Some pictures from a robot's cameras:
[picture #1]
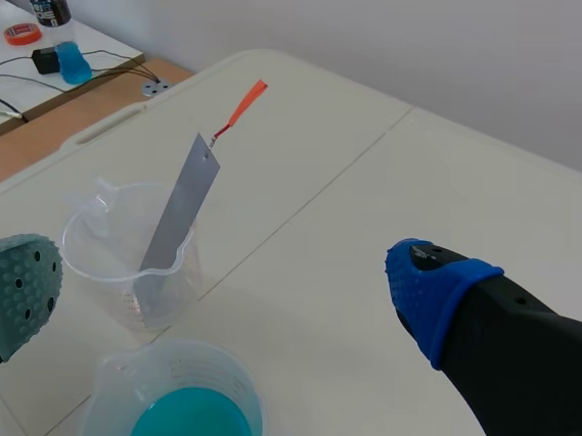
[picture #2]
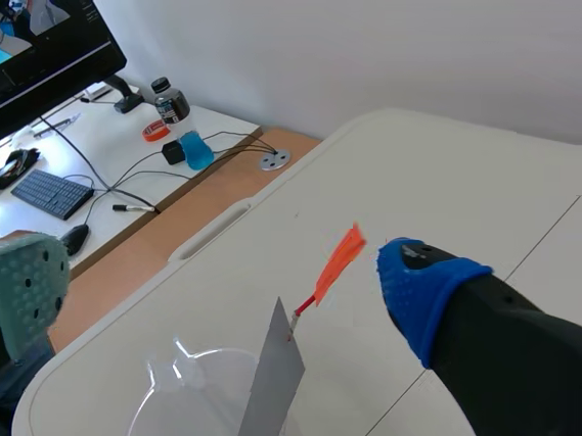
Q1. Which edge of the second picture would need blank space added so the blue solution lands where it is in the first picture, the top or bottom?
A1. bottom

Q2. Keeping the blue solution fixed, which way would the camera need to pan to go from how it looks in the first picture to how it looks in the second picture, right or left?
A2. left

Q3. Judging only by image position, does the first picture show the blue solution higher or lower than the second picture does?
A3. higher

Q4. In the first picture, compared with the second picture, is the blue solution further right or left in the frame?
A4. left

